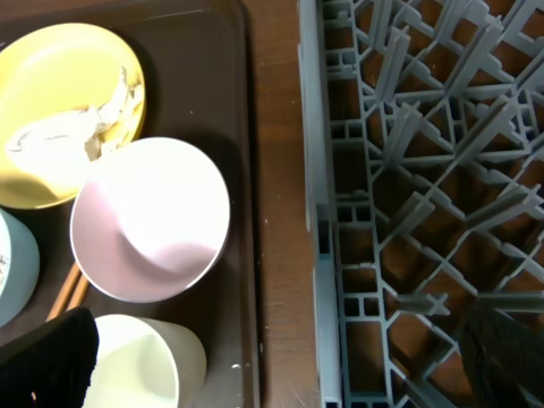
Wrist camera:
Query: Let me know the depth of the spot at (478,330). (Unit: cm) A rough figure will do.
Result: 8cm.
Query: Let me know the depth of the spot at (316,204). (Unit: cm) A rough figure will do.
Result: 19cm.
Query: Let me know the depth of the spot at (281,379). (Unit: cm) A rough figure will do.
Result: 26cm.
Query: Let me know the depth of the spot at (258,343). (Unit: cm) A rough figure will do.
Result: 27cm.
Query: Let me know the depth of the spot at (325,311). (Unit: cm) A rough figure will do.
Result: 18cm.
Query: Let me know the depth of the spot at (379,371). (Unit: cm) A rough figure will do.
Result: 25cm.
